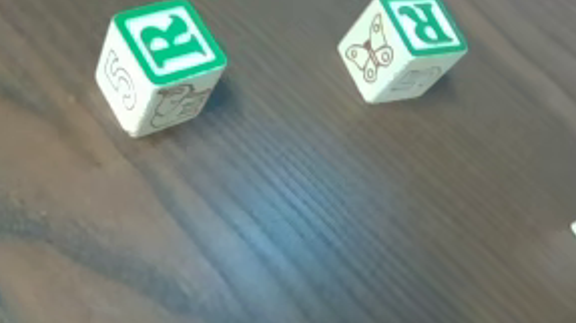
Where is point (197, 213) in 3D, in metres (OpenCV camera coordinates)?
(-0.030, 0.017, 0.214)

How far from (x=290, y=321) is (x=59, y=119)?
101 millimetres

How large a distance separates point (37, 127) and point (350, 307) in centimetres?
12.0

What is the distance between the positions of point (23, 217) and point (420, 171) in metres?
0.15

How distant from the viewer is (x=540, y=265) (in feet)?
0.88

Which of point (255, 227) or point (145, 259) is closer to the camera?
point (145, 259)

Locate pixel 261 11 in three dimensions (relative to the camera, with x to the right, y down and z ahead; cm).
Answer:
(-1.2, -6.1, 27.5)

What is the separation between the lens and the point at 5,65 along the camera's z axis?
0.21 m

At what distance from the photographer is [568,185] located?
298mm

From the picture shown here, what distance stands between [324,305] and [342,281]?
1.2cm

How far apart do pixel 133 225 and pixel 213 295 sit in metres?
0.03

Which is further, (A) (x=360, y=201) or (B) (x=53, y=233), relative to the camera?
(A) (x=360, y=201)

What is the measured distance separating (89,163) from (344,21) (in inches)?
5.37

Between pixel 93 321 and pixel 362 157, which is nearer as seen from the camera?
pixel 93 321

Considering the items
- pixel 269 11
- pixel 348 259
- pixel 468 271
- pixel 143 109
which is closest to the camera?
pixel 143 109

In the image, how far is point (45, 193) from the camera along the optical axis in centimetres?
19.4

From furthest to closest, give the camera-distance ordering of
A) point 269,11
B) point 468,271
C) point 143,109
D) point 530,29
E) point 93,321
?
point 530,29 → point 269,11 → point 468,271 → point 143,109 → point 93,321

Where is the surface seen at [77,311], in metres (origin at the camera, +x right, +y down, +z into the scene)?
(-0.061, 0.044, 0.180)

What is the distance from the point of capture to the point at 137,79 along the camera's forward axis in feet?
0.66

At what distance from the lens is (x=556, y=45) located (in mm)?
347

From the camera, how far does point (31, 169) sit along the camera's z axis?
19.6 cm

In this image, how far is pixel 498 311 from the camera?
0.25 m

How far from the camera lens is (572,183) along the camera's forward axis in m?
0.30
